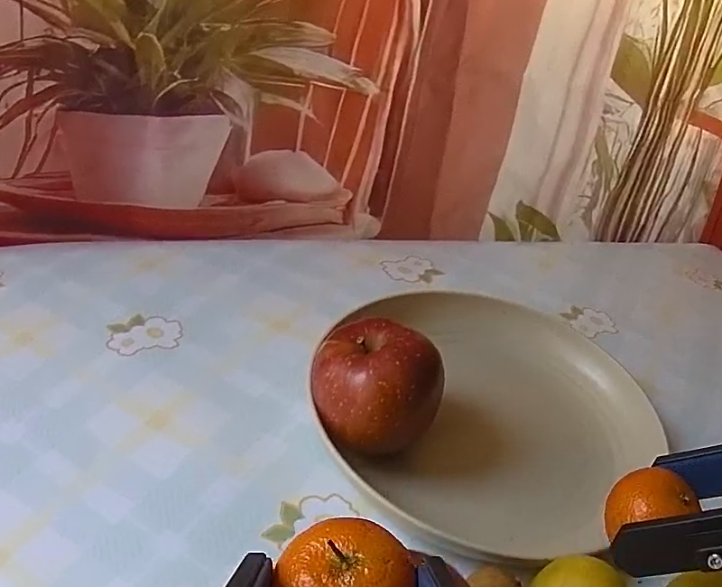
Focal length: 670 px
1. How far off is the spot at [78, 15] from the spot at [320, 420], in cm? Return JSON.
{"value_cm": 36.5}
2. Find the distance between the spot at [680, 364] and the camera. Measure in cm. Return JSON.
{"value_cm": 45.2}
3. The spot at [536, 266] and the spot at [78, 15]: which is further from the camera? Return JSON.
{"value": "spot at [536, 266]"}
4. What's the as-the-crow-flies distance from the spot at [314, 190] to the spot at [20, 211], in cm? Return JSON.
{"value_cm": 25.7}
